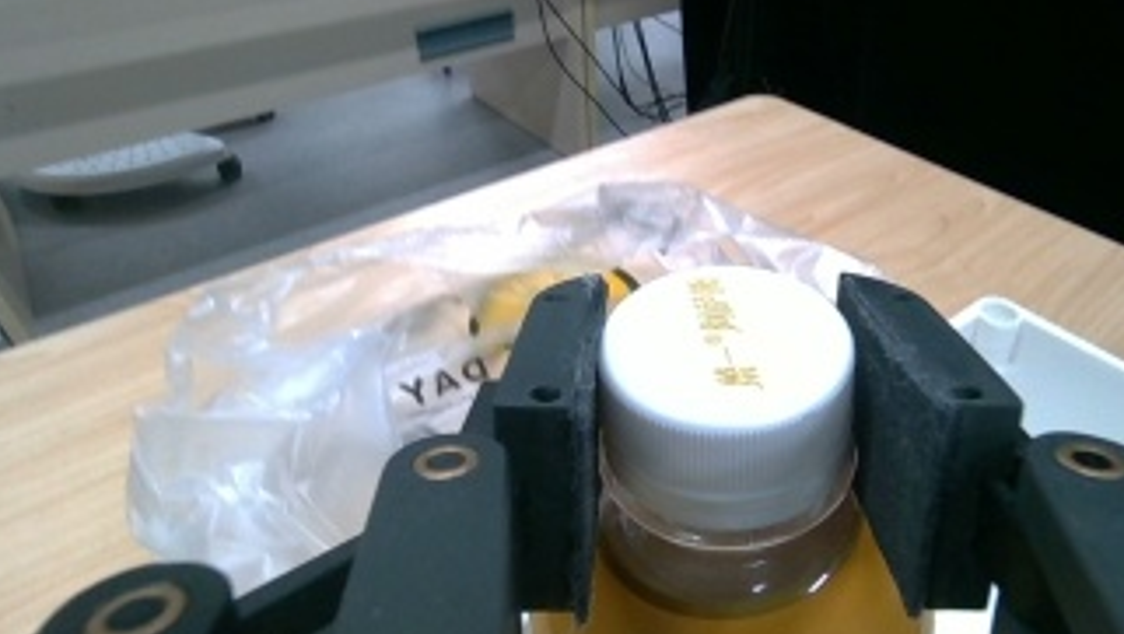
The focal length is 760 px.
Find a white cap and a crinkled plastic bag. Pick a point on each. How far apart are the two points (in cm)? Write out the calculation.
White cap: at (726, 352), depth ≈ 8.8 cm
Crinkled plastic bag: at (334, 355), depth ≈ 33.0 cm
Offset in the image plane ≈ 14.4 cm
Depth offset = 33.0 - 8.8 = 24.2 cm
Straight-line distance = sqrt(offset in the image plane^2 + depth offset^2) = sqrt(14.4^2 + 24.2^2) = 28.2 cm
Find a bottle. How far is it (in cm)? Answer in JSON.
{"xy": [751, 618], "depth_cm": 8.5}
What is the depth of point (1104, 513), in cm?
6.0
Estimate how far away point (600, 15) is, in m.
1.696
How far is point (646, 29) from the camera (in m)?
1.902
